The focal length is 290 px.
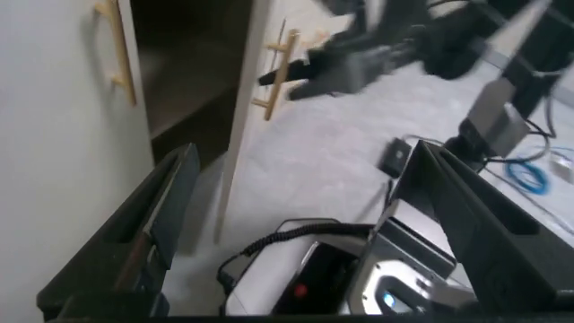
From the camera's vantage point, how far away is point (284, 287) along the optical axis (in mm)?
611

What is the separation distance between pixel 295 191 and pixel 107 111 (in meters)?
0.73

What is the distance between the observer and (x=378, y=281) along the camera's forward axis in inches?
17.96

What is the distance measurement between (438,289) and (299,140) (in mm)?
788

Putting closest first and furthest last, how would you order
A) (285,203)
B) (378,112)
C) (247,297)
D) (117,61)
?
(117,61) < (247,297) < (285,203) < (378,112)

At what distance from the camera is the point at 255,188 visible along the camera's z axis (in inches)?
39.42

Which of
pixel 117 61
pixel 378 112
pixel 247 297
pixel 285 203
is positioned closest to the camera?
pixel 117 61

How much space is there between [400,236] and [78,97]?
1.648ft

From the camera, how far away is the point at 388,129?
135.3 centimetres

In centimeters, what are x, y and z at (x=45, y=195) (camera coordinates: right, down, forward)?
(-29.9, 3.8, 36.0)

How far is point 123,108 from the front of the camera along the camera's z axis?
401mm

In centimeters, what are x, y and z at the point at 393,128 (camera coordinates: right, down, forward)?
(50.1, -16.6, 136.6)

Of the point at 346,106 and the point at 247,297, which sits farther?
the point at 346,106

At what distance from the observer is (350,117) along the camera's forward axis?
1.32 metres

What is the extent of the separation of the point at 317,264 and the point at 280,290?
0.10 metres

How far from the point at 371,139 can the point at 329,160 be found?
0.855 feet

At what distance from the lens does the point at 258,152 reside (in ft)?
3.52

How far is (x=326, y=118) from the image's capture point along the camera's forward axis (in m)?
1.26

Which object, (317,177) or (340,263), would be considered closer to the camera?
(340,263)

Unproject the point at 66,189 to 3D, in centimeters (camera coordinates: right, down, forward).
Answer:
(-29.4, 3.4, 38.9)

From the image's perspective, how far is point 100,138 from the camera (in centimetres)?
39.5

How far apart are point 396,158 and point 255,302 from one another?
34.15 inches

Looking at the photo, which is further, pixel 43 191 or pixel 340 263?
pixel 340 263
